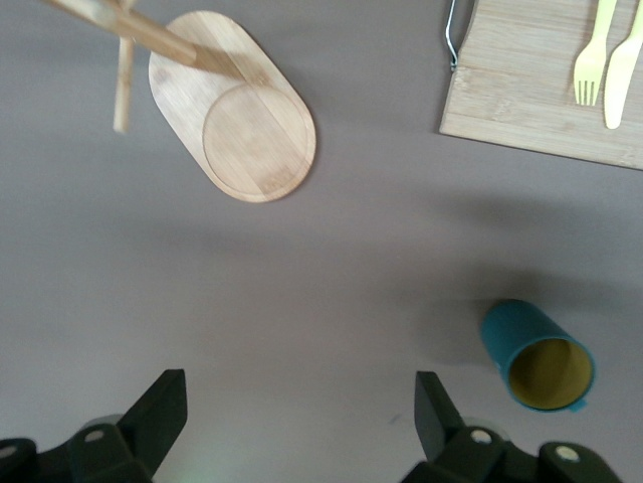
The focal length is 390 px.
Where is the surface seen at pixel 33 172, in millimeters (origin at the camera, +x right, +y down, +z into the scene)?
(-365, -92, 484)

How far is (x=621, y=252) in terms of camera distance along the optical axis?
16.70 inches

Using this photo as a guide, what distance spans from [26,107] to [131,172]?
147 millimetres

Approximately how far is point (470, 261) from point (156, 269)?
15.19 inches

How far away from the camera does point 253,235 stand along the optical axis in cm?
46.9

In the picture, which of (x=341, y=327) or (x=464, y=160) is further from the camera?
(x=341, y=327)

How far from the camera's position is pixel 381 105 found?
41.7cm

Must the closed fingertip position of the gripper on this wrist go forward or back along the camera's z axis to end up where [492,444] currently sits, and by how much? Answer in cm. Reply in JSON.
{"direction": "back", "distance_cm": 6.3}

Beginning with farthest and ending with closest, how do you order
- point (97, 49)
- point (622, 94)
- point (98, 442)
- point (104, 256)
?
point (104, 256) → point (97, 49) → point (622, 94) → point (98, 442)

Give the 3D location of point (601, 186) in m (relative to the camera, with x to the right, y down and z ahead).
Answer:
(0.294, -0.063, 0.411)

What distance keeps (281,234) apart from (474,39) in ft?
0.94

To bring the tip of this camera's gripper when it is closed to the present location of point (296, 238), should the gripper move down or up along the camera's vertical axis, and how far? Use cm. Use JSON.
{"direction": "up", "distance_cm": 7.0}

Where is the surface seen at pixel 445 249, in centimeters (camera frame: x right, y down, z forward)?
(13.8, 0.4, 44.6)

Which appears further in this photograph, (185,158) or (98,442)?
(185,158)

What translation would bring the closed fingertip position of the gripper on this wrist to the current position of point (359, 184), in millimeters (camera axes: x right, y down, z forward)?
(49, -131, 275)

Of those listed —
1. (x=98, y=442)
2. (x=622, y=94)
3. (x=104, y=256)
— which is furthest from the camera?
(x=104, y=256)

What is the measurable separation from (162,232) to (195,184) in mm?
77

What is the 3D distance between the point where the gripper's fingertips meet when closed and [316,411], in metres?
0.39

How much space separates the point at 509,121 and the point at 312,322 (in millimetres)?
315

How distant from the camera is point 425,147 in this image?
1.384ft

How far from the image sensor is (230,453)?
55.2 cm

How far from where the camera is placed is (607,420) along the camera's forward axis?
474mm

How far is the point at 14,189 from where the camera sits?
0.49 meters

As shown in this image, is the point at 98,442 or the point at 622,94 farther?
the point at 622,94

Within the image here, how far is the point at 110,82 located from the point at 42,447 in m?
0.55

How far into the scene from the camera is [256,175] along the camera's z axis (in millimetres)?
441

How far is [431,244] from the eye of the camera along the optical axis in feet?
1.47
